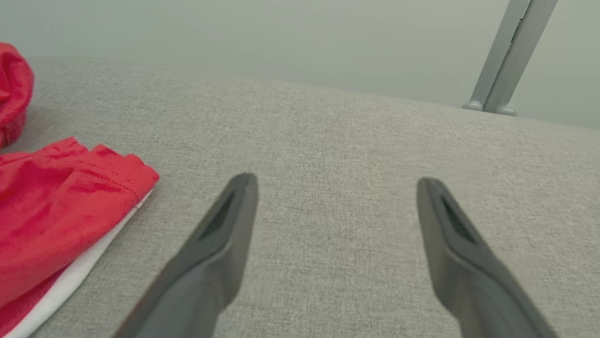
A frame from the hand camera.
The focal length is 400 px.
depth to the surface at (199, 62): 694 millimeters
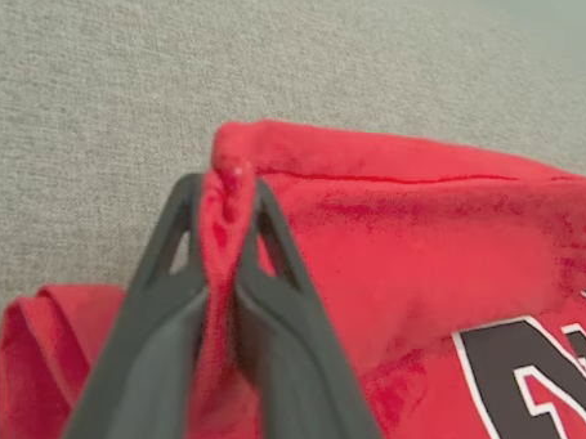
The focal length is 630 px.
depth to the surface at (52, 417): 124 millimeters
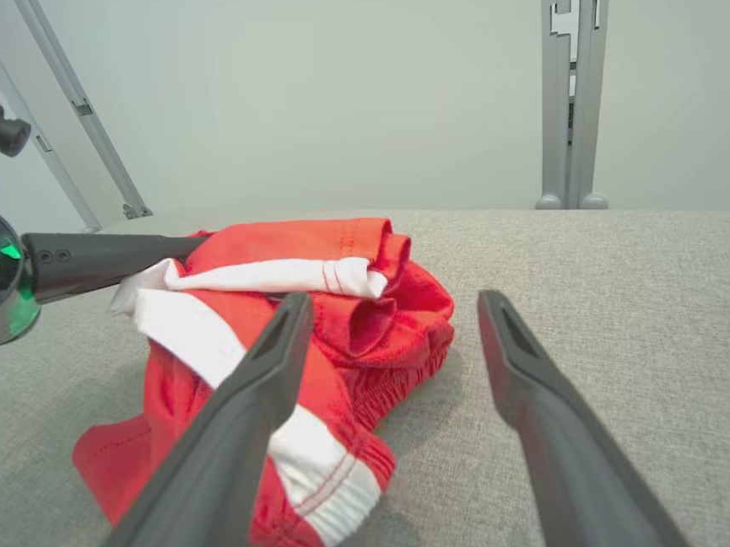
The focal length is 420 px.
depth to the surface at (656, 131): 525 millimeters
